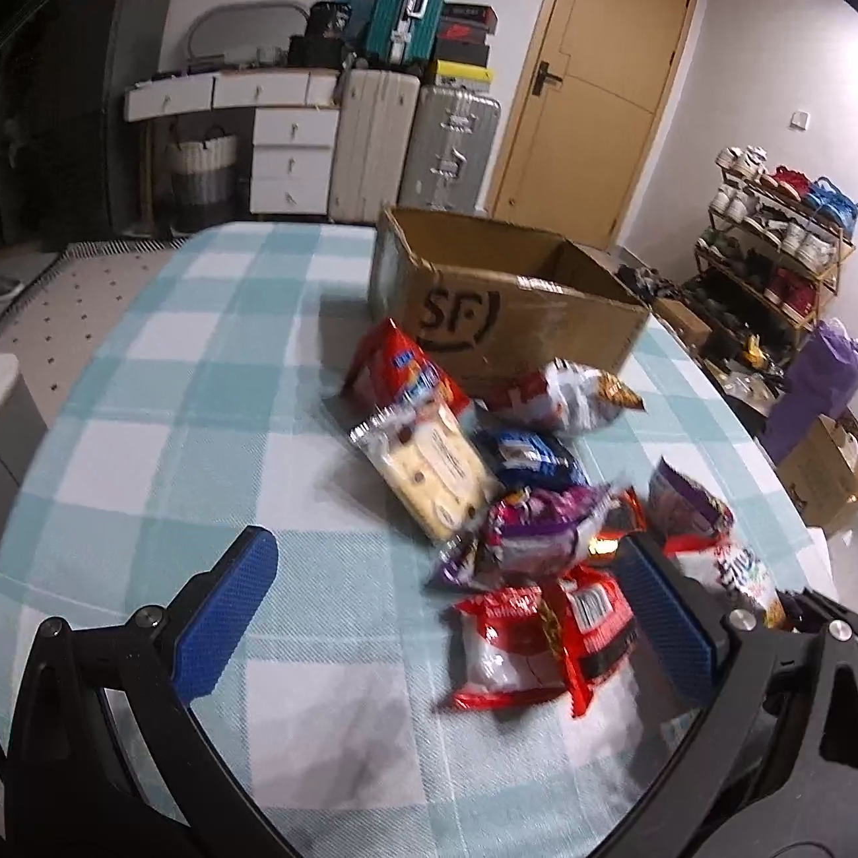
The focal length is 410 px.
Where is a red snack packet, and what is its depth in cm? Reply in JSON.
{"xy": [389, 370], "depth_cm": 23.9}
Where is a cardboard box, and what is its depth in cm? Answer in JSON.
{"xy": [495, 299], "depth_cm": 25.8}
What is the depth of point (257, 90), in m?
1.084
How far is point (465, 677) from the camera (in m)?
0.170
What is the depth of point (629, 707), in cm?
16.5
